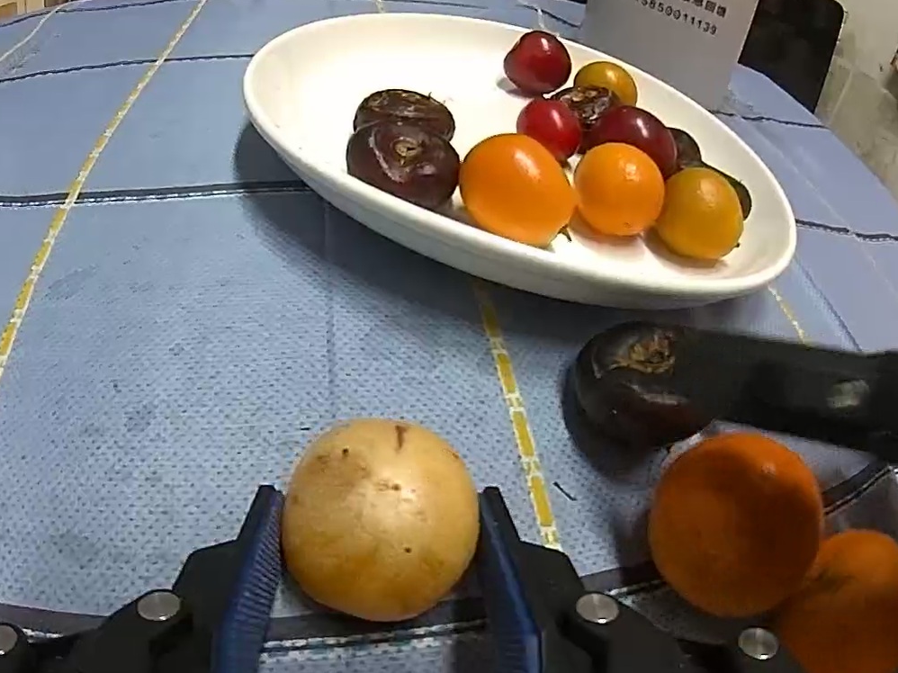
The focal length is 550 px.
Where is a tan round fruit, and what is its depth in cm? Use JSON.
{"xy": [379, 515], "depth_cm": 9.9}
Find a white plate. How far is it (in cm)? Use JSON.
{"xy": [304, 85], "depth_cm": 23.4}
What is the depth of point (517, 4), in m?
0.468
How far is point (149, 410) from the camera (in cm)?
14.2
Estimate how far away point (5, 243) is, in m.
0.180
